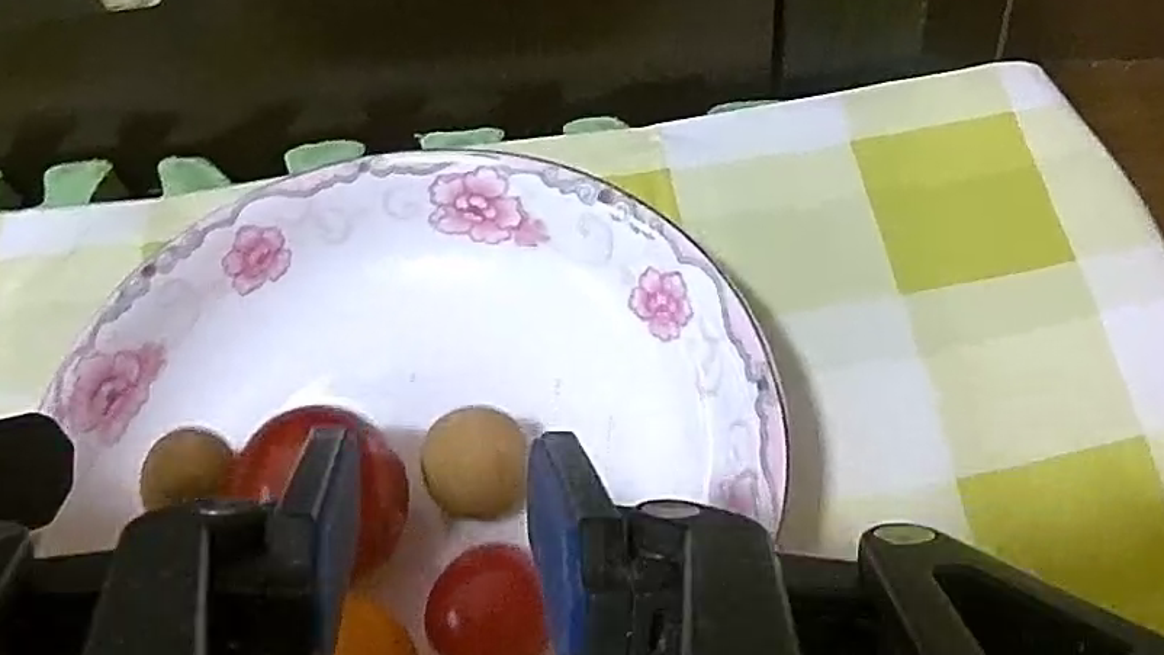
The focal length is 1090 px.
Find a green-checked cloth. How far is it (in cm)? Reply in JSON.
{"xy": [980, 273], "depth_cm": 27.7}
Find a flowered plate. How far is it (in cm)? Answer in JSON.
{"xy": [574, 244], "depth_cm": 28.7}
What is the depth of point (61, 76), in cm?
35.3
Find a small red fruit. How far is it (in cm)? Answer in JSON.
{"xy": [486, 610], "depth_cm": 21.6}
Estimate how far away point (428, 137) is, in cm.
35.5
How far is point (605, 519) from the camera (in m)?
0.107
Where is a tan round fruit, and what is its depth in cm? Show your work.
Pixel: (475, 462)
Endpoints: (468, 518), (476, 406)
Apparent size = sqrt((476 - 468)^2 + (518 - 406)^2) = 112 px
Actual size: about 2.6 cm
Distance from the camera = focal length * actual size / apparent size = 1090 * 2.6 / 112 = 25.3 cm
